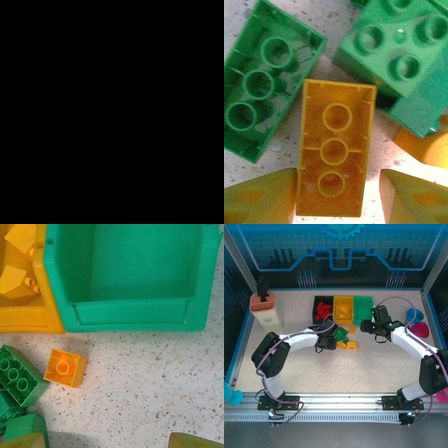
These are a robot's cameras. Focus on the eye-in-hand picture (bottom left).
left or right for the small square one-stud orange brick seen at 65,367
left

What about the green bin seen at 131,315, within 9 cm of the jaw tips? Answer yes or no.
no

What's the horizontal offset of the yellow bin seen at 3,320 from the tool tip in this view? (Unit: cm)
left: 10.0 cm

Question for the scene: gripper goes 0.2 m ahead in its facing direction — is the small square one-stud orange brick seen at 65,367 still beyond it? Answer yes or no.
no

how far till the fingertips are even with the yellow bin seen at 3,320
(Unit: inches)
5.9 in

